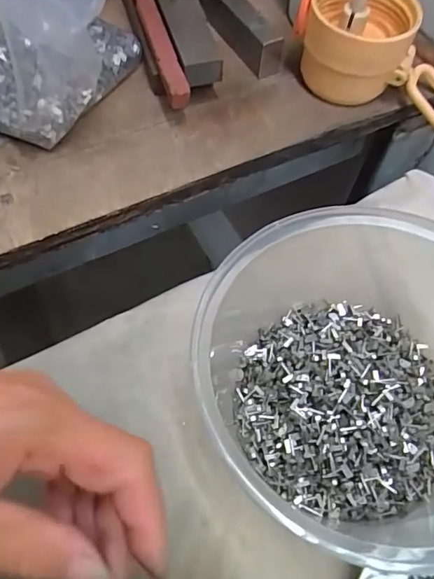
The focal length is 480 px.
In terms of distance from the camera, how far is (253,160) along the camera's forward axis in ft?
0.951

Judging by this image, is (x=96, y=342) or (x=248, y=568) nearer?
(x=248, y=568)

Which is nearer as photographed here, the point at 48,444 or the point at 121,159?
the point at 48,444

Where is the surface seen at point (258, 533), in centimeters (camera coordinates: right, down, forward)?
(1.8, 10.8, 21.0)

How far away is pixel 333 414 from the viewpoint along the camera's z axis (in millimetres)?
220

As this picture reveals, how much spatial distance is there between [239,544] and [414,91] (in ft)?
0.910

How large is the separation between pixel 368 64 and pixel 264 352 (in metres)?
0.179

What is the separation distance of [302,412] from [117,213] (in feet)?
0.476

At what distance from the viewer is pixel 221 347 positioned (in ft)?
0.805

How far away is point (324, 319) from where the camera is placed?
245mm

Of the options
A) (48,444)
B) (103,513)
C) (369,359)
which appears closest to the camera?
(48,444)

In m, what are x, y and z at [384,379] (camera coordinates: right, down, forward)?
(0.078, 0.042, 0.225)

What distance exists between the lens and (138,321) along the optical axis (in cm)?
26.9

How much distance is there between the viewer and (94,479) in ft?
0.475

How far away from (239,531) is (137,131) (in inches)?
8.96

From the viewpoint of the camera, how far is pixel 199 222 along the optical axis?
351mm

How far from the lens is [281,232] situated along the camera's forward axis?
0.697 ft

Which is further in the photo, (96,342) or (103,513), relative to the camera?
(96,342)

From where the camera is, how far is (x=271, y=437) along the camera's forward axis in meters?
0.228

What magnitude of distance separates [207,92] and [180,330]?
0.518 ft

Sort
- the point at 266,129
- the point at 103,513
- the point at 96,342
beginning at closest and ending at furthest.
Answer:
the point at 103,513 → the point at 96,342 → the point at 266,129

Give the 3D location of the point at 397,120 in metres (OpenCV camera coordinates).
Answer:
(0.119, -0.111, 0.323)

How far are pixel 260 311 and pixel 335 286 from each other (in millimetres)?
41
